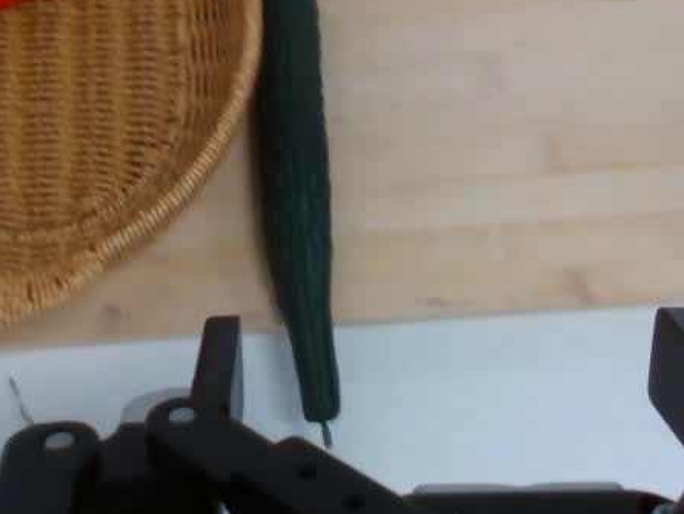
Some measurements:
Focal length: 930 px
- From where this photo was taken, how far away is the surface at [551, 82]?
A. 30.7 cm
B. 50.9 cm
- B
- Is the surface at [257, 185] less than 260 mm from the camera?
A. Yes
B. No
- B
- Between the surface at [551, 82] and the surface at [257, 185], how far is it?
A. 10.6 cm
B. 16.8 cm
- B
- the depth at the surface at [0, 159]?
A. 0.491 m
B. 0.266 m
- A
